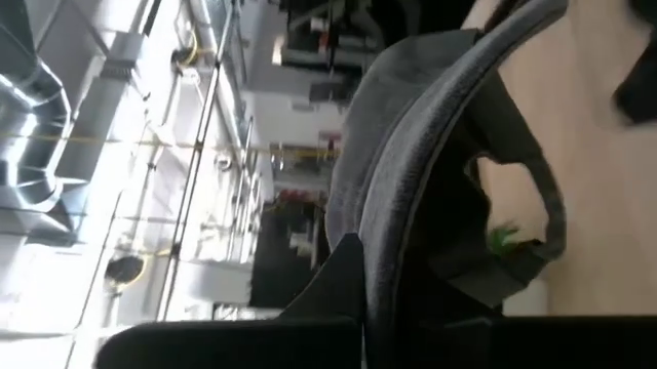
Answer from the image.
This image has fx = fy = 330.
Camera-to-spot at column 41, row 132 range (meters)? approximately 2.00 metres
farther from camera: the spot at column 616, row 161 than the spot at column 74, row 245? no
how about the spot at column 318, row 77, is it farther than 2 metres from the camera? yes
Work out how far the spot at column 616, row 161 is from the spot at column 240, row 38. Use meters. approximately 5.04 metres
